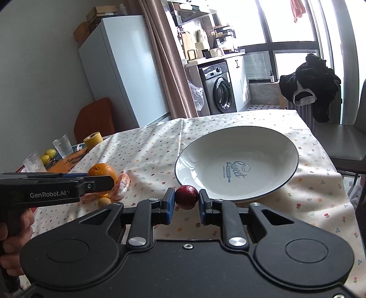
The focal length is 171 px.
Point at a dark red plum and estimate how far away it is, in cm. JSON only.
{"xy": [186, 196], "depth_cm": 12.7}
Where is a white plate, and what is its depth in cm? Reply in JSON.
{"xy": [270, 142], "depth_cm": 29.3}
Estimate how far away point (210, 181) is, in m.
0.281
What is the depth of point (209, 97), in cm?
171.0
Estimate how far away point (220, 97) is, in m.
1.868
